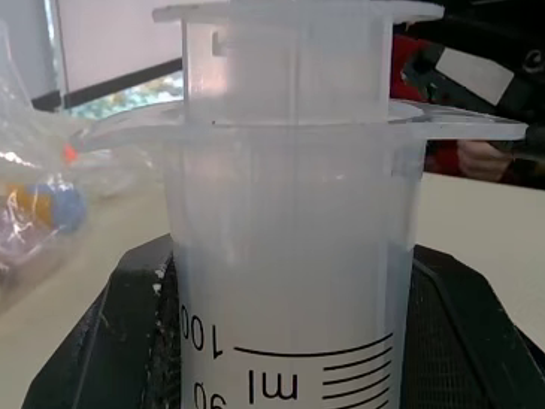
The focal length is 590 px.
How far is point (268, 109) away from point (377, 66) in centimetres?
1.5

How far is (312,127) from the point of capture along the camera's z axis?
0.072 m

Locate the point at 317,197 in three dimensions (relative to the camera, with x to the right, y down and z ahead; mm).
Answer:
(5, -1, 73)

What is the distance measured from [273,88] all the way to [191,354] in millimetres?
39

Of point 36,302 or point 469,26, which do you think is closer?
point 469,26

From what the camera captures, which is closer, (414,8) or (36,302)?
(414,8)

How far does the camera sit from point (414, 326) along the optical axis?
0.274 ft

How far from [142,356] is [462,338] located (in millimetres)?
37

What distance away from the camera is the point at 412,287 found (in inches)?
3.35

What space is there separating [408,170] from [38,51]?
0.873m

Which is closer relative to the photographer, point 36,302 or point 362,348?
point 362,348

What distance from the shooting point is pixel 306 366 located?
77mm

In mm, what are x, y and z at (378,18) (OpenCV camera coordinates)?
(13, -23, 74)

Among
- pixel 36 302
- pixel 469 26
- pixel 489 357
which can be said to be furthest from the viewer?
pixel 36 302

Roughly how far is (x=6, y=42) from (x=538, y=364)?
1.724 ft

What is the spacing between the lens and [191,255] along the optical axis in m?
0.080

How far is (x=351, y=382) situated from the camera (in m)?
0.079

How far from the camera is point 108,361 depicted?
64mm

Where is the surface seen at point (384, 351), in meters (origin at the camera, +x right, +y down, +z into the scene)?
(0.015, 0.020, 0.081)

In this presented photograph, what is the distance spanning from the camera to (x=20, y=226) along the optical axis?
32.9cm

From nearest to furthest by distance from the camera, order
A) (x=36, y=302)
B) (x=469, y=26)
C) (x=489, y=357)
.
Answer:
(x=489, y=357) → (x=469, y=26) → (x=36, y=302)

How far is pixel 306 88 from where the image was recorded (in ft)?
0.241

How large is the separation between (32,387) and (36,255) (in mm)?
297
